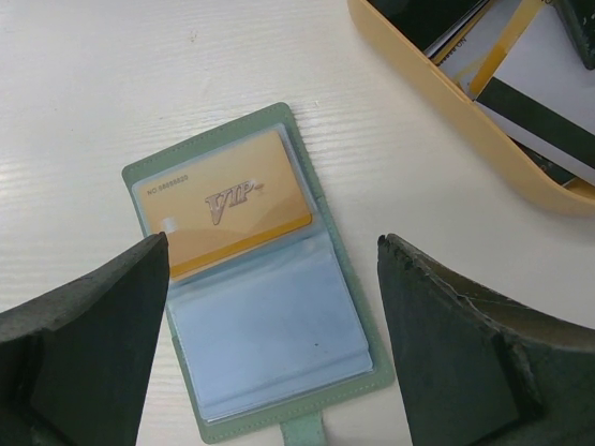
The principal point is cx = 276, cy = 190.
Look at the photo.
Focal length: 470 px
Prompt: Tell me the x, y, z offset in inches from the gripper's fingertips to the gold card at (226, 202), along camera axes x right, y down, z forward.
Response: -1.0, -0.4, 4.0

